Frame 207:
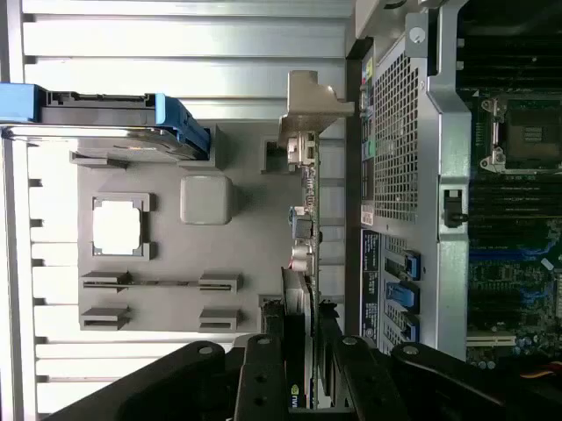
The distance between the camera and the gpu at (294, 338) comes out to 13.4 cm.
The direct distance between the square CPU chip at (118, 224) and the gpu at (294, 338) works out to 25.2 cm.
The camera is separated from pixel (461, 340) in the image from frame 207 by 18.3 cm.
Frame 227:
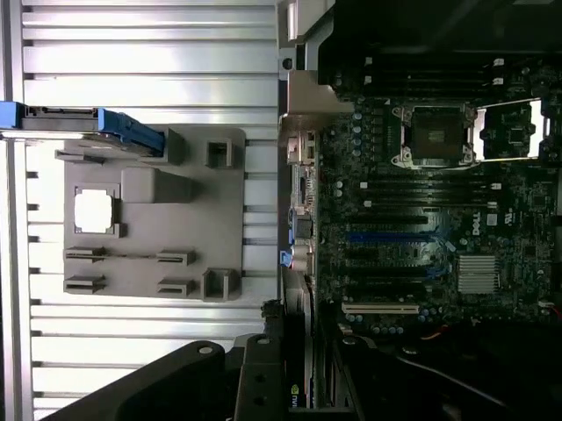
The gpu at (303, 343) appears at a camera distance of 13.5 cm.
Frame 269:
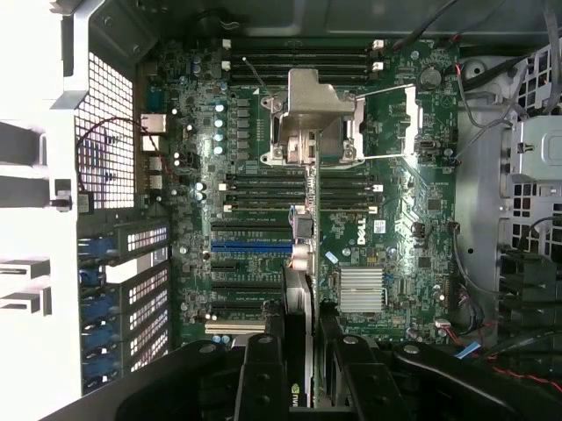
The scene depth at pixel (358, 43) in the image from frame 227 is 36.7 cm.
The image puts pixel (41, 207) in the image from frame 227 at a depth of 43.2 cm.
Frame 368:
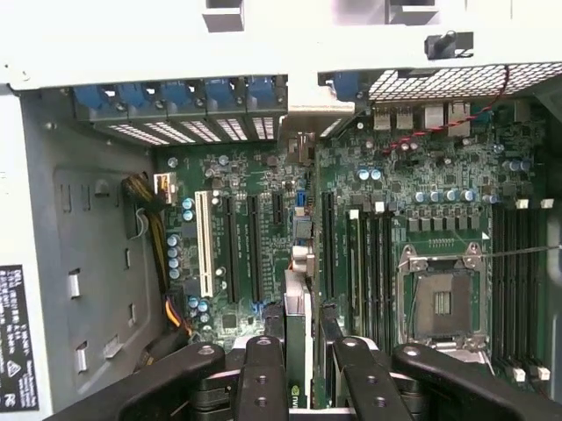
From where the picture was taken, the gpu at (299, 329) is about 13.3 cm away.
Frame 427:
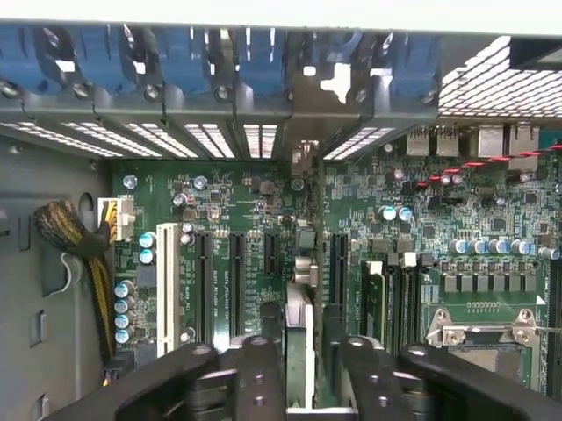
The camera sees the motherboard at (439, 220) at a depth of 21.7 cm.
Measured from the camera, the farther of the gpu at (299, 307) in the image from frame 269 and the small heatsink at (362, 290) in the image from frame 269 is the small heatsink.
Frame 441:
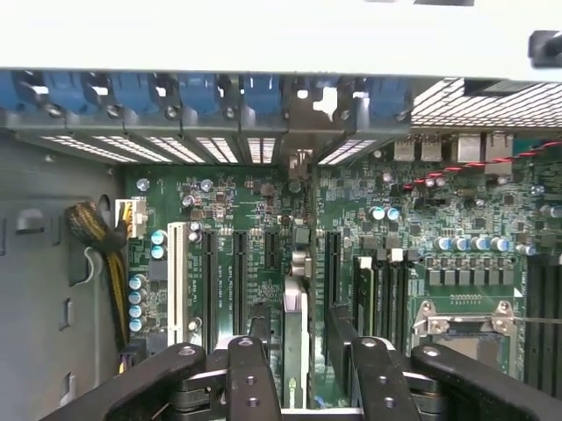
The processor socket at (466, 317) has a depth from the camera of 23.5 cm.
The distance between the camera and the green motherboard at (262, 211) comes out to 23.2 cm.
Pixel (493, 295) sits 24.0 cm from the camera.
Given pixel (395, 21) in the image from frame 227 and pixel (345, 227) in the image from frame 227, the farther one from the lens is pixel (345, 227) in the image from frame 227.
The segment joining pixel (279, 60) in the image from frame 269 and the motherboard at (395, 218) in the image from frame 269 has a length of 19.4 cm.
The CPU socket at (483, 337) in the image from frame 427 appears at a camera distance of 21.8 cm.
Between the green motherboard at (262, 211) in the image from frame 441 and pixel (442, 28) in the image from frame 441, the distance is 16.3 cm.
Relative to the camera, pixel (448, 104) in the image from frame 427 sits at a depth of 15.9 cm.
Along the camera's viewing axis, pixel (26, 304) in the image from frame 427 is 14.3 cm out.
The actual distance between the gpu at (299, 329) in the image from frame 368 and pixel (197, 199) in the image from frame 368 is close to 16.7 cm.
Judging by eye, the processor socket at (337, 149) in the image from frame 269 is 34.0 cm from the camera.
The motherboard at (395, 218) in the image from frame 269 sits 34.5 cm from the camera.
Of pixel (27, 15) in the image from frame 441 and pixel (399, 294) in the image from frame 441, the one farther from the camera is pixel (399, 294) in the image from frame 441.
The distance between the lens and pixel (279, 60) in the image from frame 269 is 33.6 cm.
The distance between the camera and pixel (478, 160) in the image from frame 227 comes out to 38.3 cm.
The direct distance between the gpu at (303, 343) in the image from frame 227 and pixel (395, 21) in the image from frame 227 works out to 31.3 cm.
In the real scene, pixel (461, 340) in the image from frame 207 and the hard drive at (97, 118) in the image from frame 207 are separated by 23.1 cm, point to point.
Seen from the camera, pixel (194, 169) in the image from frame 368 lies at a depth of 28.6 cm.
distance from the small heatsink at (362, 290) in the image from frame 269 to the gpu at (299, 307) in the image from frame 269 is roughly 21.8 cm
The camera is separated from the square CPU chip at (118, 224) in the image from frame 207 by 32.6 cm.
